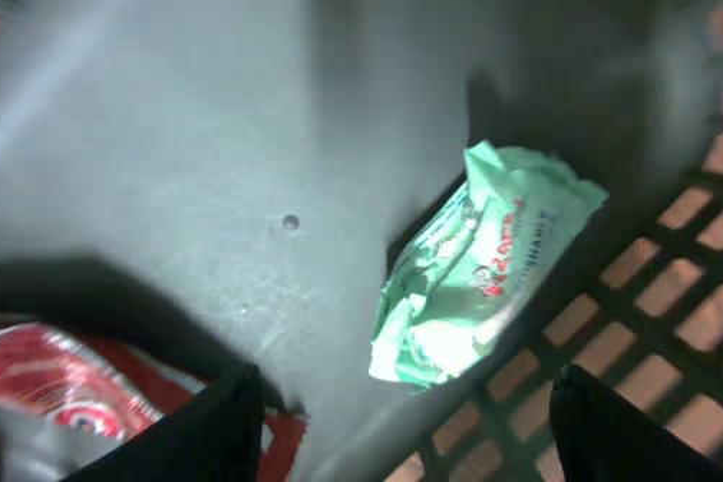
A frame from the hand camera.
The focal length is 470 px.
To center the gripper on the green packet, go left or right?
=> right
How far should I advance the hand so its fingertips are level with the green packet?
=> 8.4 centimetres
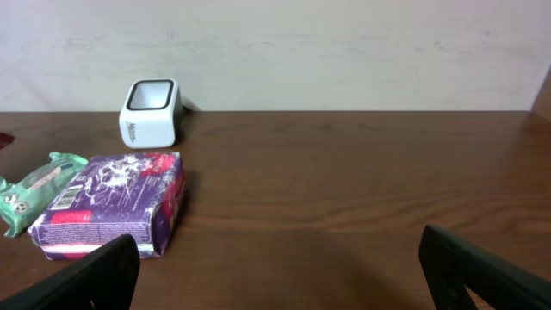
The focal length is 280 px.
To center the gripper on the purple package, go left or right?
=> left
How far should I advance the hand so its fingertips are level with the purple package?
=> 16.4 centimetres
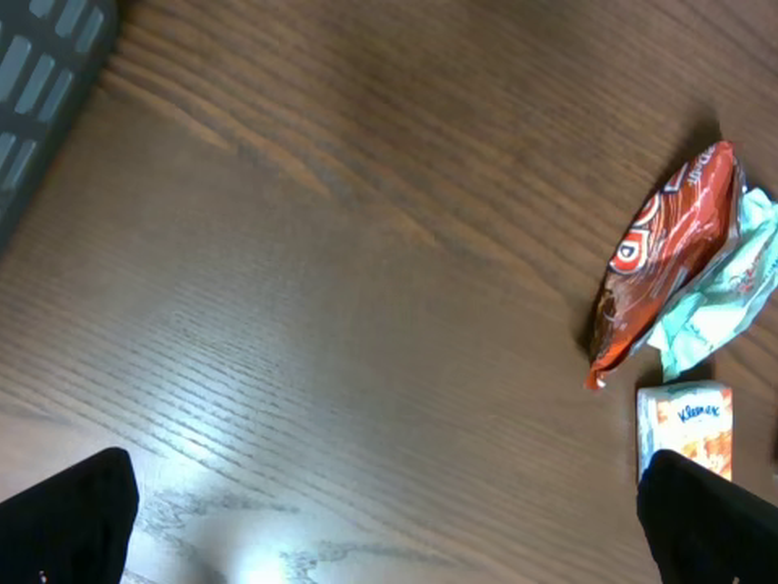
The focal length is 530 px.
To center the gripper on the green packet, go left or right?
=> right
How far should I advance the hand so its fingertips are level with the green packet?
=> 19.6 centimetres
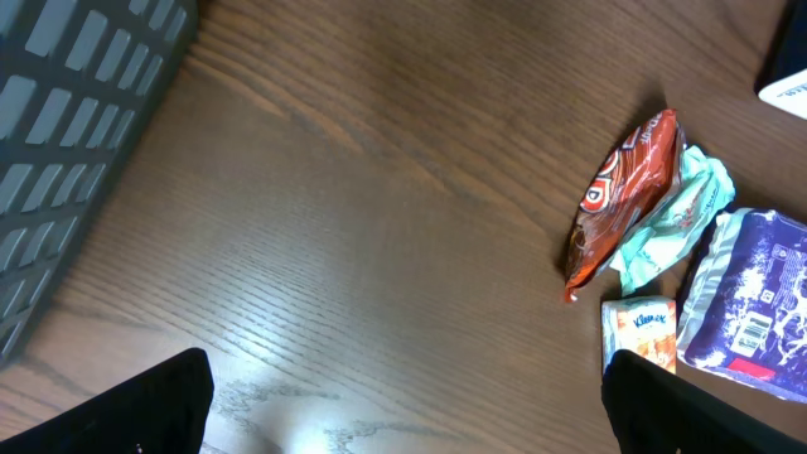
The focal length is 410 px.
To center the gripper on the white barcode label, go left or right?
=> right
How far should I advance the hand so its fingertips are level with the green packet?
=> 19.6 centimetres
